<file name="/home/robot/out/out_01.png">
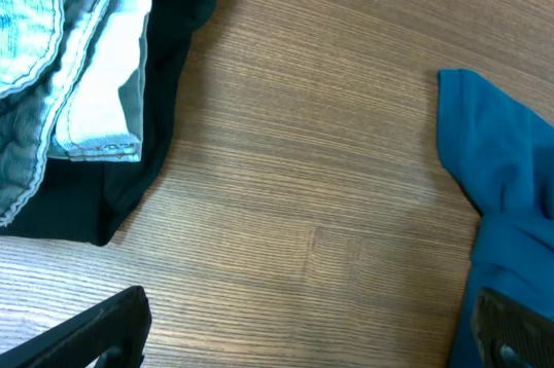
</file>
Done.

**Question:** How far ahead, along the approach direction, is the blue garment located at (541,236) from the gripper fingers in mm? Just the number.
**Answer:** 133

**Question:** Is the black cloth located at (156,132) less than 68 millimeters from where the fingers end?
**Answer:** no

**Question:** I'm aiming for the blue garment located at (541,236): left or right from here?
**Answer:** right

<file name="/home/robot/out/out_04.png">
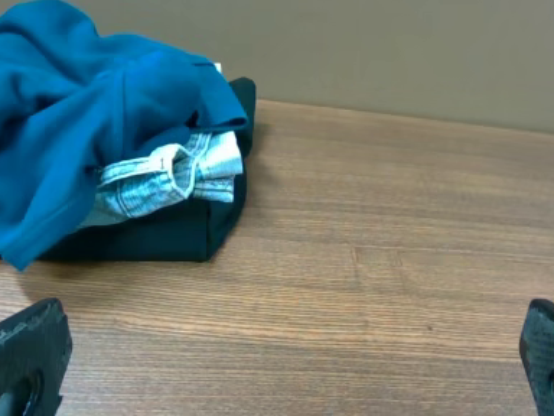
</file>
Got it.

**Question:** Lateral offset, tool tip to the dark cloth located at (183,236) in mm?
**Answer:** left 83

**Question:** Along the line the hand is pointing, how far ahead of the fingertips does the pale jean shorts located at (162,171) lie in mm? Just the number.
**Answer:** 197

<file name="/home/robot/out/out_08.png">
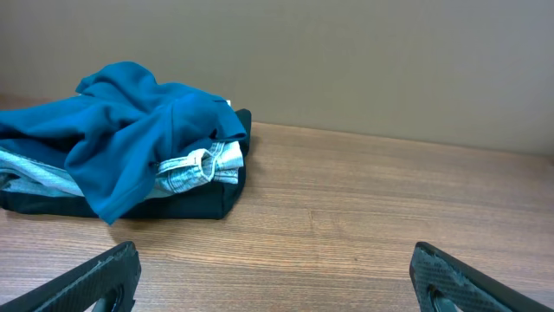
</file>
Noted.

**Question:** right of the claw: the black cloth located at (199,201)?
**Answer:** no

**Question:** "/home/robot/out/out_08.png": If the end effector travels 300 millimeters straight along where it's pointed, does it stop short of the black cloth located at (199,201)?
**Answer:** no

